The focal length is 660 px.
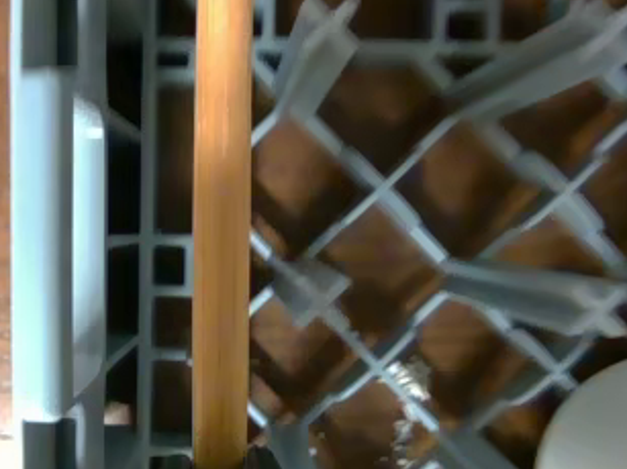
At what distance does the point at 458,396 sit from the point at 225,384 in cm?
15.6

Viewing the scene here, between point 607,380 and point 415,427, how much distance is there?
0.059 meters

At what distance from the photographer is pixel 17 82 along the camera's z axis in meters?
0.116

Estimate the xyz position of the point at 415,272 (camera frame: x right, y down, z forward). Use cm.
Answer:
(3.2, 1.3, 22.6)

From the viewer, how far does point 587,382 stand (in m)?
0.209

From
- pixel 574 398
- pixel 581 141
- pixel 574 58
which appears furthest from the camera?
pixel 581 141

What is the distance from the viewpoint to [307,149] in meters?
0.222

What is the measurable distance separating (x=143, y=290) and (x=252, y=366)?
0.154 feet

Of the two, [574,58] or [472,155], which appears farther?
[472,155]

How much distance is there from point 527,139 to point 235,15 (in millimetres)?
160

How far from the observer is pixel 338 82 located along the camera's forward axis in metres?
0.223

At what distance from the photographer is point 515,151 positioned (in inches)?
8.50

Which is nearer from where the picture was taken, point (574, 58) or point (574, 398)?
point (574, 58)

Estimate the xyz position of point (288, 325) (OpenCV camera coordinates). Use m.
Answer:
(-0.009, 0.030, 0.222)

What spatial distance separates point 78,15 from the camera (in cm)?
13.4

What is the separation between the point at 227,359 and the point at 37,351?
49 mm

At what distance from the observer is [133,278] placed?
202 mm

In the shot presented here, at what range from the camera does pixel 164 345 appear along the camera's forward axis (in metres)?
0.206

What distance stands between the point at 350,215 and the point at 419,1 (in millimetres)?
73

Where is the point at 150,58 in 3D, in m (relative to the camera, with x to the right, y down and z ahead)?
(-0.050, -0.054, 0.199)

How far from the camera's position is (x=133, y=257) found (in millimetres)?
201

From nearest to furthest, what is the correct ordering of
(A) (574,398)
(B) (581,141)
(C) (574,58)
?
(C) (574,58) → (A) (574,398) → (B) (581,141)

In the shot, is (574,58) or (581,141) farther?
(581,141)
